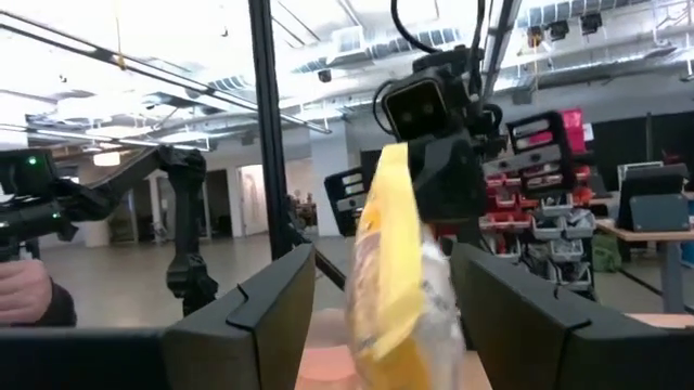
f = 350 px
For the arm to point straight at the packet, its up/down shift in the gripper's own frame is 2 centimetres down.
